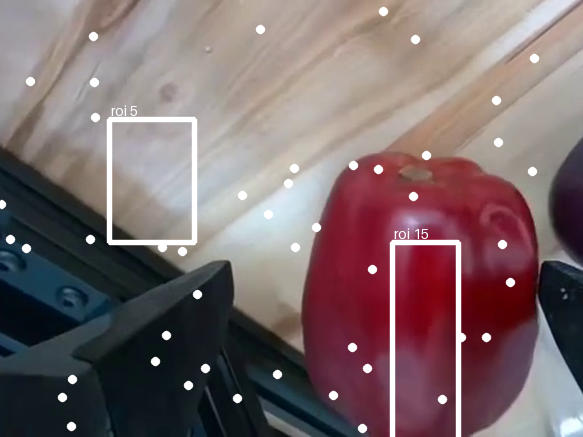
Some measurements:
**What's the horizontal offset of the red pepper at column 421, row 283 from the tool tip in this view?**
Right by 0.006 m.

